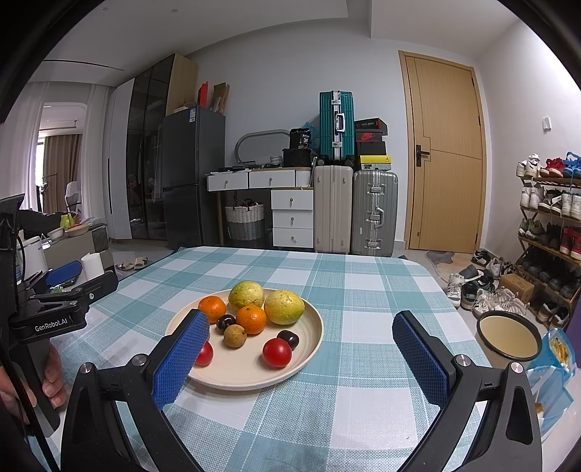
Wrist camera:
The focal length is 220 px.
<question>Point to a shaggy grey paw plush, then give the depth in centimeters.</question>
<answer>I don't see a shaggy grey paw plush.</answer>
<question>Estimate the camera's range to point [263, 118].</question>
<answer>around 211.5 cm</answer>
<question>Depth to point [400, 369], please.</question>
<answer>around 21.5 cm</answer>
